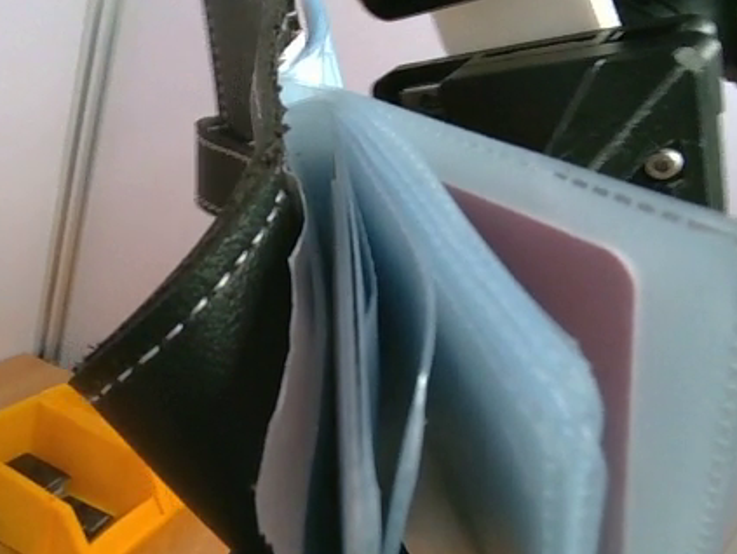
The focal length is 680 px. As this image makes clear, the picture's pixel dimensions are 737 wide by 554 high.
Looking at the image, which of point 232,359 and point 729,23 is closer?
point 232,359

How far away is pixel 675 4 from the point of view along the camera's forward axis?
0.226 meters

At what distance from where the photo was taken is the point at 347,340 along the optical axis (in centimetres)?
7.7

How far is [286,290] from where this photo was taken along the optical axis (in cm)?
7.7

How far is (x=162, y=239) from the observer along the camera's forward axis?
2.821 ft

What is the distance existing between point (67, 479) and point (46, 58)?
0.470m

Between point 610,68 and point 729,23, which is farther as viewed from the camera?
point 729,23

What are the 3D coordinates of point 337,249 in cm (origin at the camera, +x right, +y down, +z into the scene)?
(-0.4, -0.3, 8.0)

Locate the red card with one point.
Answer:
(563, 310)

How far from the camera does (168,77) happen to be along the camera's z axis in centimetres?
81.6

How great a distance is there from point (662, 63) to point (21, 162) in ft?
2.578

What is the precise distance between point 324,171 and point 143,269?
0.839m

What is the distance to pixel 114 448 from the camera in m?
0.621

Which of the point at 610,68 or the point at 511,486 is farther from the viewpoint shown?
the point at 610,68

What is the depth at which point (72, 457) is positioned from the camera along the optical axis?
0.639 metres

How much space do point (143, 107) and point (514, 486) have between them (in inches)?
33.02

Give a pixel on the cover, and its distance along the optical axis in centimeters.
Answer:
(206,415), 7.2 centimeters

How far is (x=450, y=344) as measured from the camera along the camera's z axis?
7.9cm

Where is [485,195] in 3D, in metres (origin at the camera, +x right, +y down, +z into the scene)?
(0.015, -0.010, 0.091)
